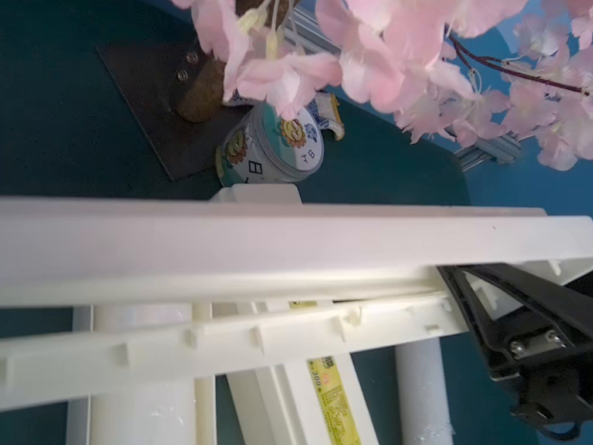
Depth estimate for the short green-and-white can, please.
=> approximately 34.9 cm
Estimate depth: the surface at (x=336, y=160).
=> approximately 54.8 cm
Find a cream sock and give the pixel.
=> This image doesn't seem to have a cream sock in it.
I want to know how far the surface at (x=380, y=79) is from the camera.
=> approximately 14.9 cm
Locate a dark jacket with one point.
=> I can't see the dark jacket here.
